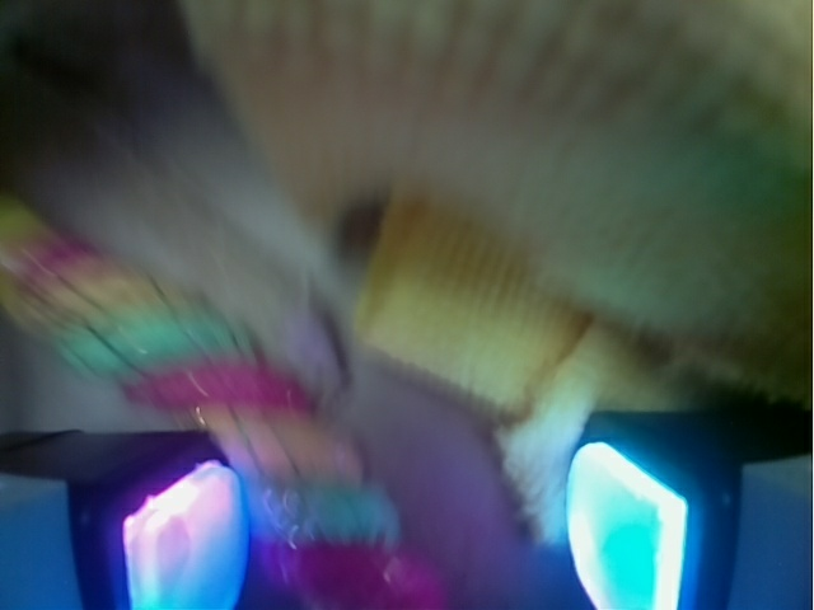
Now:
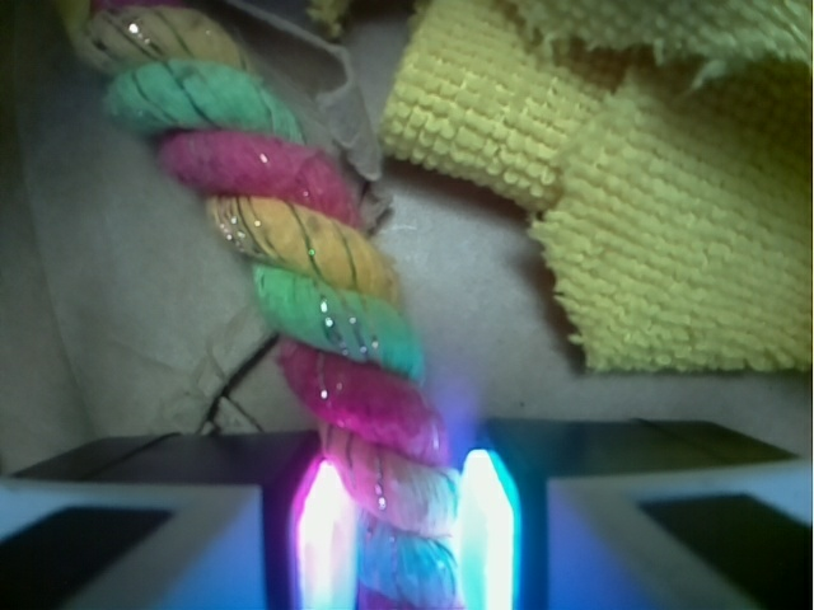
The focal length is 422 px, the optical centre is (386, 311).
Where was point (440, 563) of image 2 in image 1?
out of view
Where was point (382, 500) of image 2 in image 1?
out of view
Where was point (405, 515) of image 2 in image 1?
out of view
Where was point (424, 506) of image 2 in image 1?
out of view
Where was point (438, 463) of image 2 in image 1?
out of view
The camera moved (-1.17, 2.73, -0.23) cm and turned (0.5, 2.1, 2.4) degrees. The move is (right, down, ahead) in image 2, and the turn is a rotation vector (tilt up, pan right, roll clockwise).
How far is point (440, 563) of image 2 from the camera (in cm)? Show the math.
Match in image 1: out of view, so can't triangulate
Depth by eye ≈ 5.8 cm
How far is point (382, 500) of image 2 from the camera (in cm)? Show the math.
Match in image 1: out of view, so can't triangulate
Depth by eye ≈ 5.7 cm
